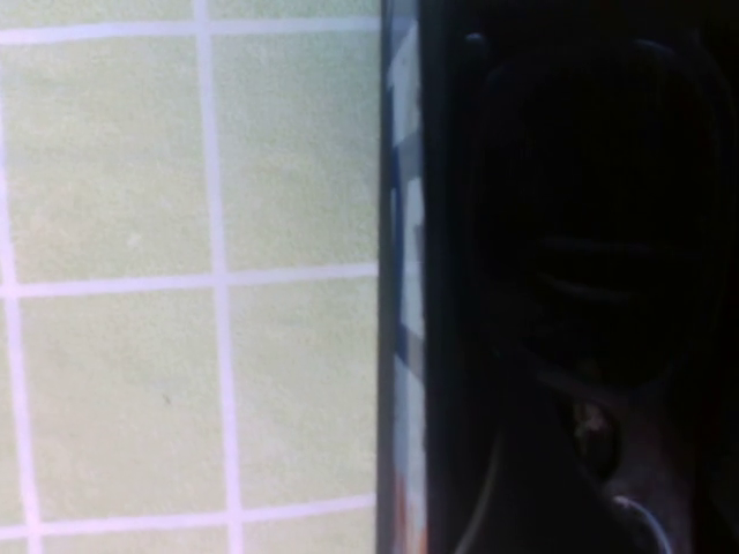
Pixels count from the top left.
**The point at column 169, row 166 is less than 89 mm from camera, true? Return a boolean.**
false

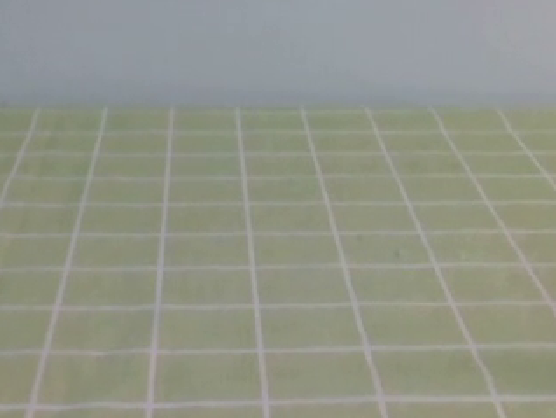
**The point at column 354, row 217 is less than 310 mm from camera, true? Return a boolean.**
false

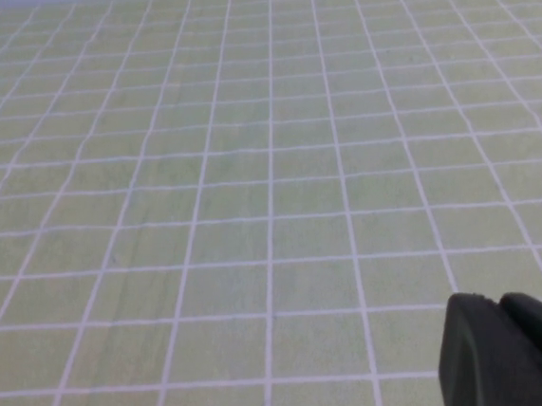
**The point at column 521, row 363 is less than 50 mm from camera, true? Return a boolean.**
false

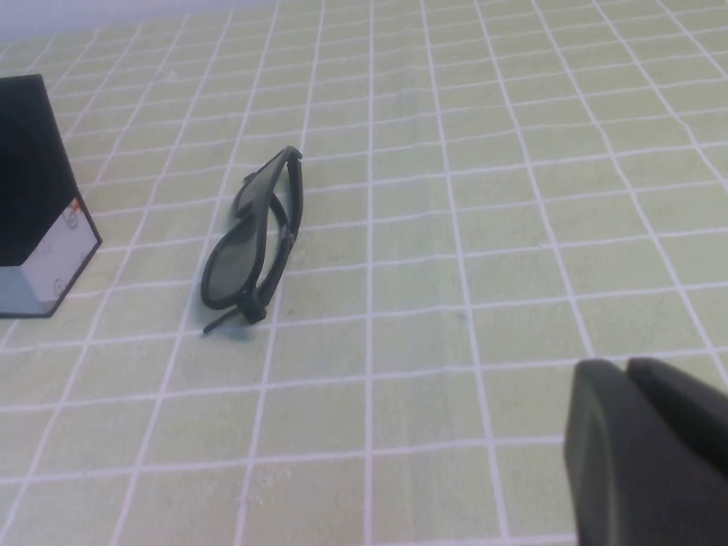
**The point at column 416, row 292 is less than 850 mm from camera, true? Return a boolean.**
true

